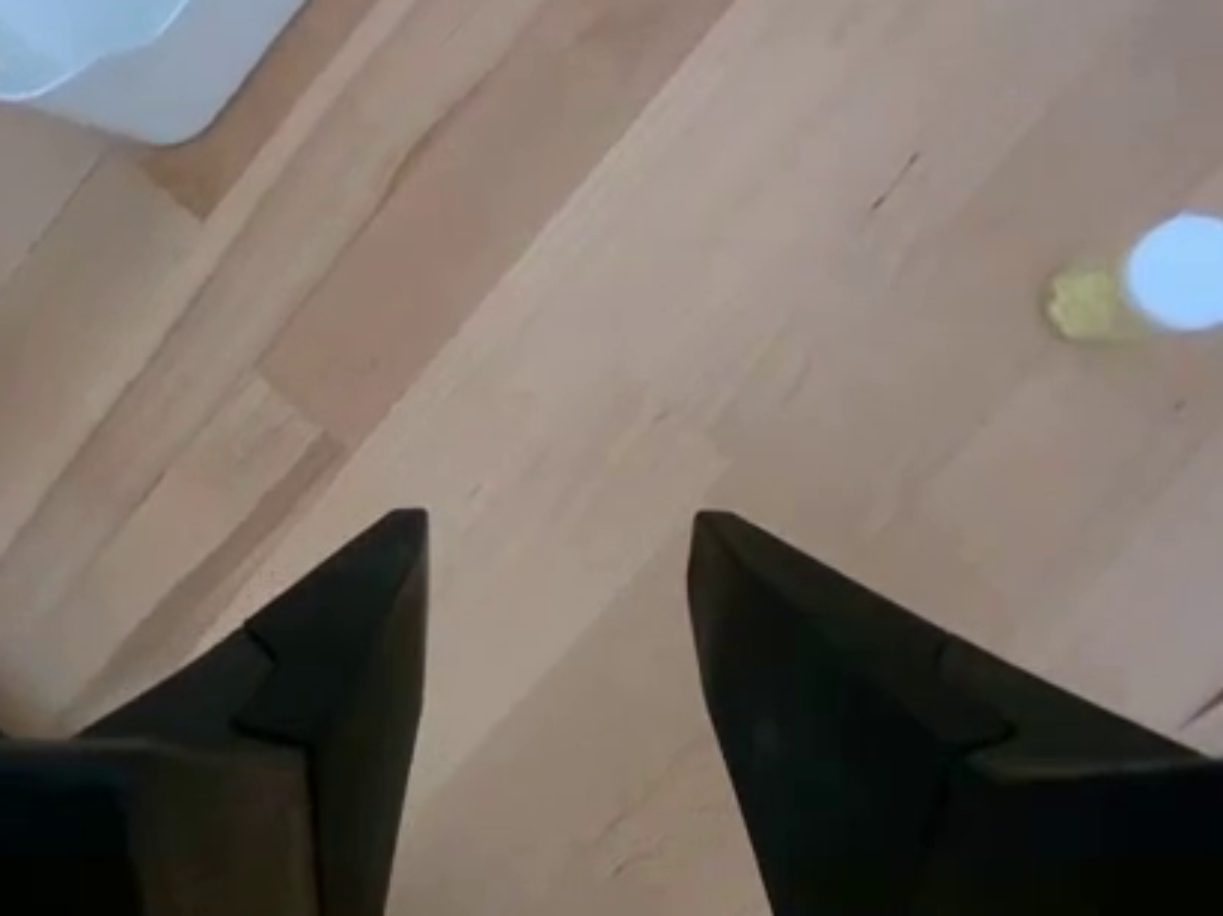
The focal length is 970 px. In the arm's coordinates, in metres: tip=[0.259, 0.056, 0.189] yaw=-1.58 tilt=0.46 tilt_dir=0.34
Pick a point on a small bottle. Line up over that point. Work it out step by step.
Small bottle: at (1179, 286)
Going straight down, the gripper lands at: (609, 511)
Error right in the picture ≈ 0.136 m
Error up in the picture ≈ 0.054 m
Picture right, in the arm's axes = (cos(yaw), sin(yaw)) = (cos(-1.58), sin(-1.58)) = (-0.009, -1.000)
Picture up, in the arm's axes = (-sin(yaw), cos(yaw)) = (1.000, -0.009)
Move = error right × picture right + error up × picture up = 0.136 × (-0.009, -1.000) + 0.054 × (1.000, -0.009) = (0.053, -0.136) m
New position = tip + move = (0.259, 0.056) + (0.053, -0.136) = (0.312, -0.080) m
Length of the move = √(0.053² + (-0.136)²) = 0.146 m
Lined up to begin with (within 0.02 m)? 0.146 ≥ 0.02, so no
